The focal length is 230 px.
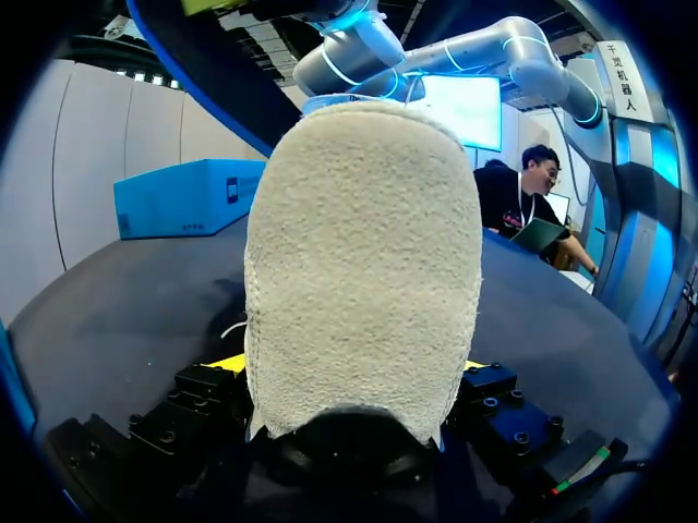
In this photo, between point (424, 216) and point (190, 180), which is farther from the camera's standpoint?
point (190, 180)

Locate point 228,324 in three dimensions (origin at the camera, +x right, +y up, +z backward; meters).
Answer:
(-0.093, -0.045, -0.161)

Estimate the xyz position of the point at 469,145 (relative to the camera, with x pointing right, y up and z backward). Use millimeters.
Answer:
(967, 959, -1449)

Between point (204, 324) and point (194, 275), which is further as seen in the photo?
point (194, 275)

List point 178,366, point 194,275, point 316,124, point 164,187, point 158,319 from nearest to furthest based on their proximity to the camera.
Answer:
1. point 316,124
2. point 178,366
3. point 158,319
4. point 194,275
5. point 164,187

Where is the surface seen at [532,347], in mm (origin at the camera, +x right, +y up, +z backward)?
(158, -68, -140)

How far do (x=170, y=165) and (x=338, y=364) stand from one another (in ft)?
8.725

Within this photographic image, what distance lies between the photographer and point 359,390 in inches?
2.10

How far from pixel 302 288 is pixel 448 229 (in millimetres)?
39

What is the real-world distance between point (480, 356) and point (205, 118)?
2828 millimetres

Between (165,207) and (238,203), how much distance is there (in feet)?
0.575

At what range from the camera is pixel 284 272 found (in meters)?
0.055

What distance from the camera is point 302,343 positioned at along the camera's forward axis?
5.4 centimetres

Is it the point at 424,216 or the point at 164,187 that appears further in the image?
the point at 164,187

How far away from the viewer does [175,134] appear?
62.20 inches

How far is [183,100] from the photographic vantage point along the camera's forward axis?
146.9 centimetres

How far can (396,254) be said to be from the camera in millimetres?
53

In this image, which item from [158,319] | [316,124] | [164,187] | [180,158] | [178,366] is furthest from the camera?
[180,158]

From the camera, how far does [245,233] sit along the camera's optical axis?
1.267 feet

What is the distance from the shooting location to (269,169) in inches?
2.17

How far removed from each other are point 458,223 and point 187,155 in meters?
2.691

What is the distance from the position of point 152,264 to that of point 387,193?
0.352m

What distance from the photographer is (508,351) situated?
140mm
